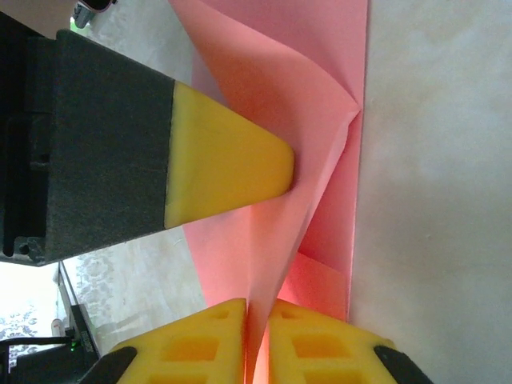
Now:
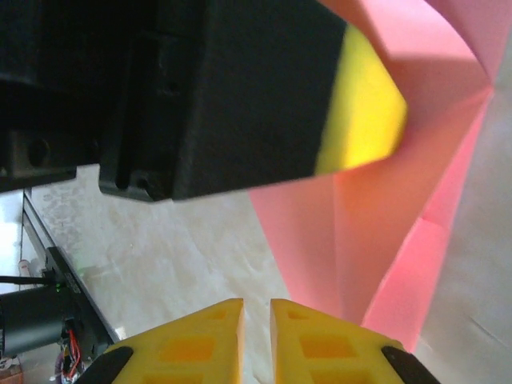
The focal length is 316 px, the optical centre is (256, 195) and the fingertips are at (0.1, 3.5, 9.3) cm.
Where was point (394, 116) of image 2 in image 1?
[270, 157]
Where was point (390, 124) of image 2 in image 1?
[265, 165]
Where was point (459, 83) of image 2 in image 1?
[332, 116]
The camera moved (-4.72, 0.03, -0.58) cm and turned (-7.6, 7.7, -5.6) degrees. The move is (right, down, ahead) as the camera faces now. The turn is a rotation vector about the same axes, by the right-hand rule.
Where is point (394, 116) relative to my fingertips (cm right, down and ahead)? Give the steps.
Same point in image 1: (270, 157)
Lens distortion: small
Corrected for the turn = (270, 157) rotated by (7.6, -7.7, 5.6) degrees = (233, 113)
Parallax in x = 233 - 394 = -161 px
Pixels from centre = 233 - 256 = -23 px
Depth = (focal length × move right - pixels from centre × move ahead) / parallax = (316 × (-4.72) - (-23) × (-0.58)) / (-161) = (-1491.52 - 13.34) / (-161) = -1504.86 / (-161) = 9.3 cm
Right of the camera = (x - centre x) × depth / focal length = (394 - 256) × 9.3 / 316 = 4.1 cm
Down from the camera = (y - centre y) × depth / focal length = (116 - 195) × 9.3 / 316 = -2.3 cm
Offset = (right, down, depth) - fingertips = (4.1, -2.3, 9.3) - (0.1, 3.5, 9.3) = (4.0, -5.8, 0.0) cm
Is that point where the fingertips would close? no
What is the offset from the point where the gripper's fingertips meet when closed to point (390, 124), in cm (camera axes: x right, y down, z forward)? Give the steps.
Same point in image 1: (265, 165)
Lens distortion: small
Corrected for the turn = (265, 165) rotated by (7.6, -7.7, 5.6) degrees = (227, 121)
Parallax in x = 227 - 390 = -163 px
Pixels from centre = 227 - 256 = -29 px
Depth = (focal length × move right - pixels from centre × move ahead) / parallax = (316 × (-4.72) - (-29) × (-0.58)) / (-163) = (-1491.52 - 16.82) / (-163) = -1508.34 / (-163) = 9.3 cm
Right of the camera = (x - centre x) × depth / focal length = (390 - 256) × 9.3 / 316 = 3.9 cm
Down from the camera = (y - centre y) × depth / focal length = (124 - 195) × 9.3 / 316 = -2.1 cm
Offset = (right, down, depth) - fingertips = (3.9, -2.1, 9.3) - (0.1, 3.5, 9.3) = (3.8, -5.6, 0.0) cm
Is that point where the fingertips would close? no
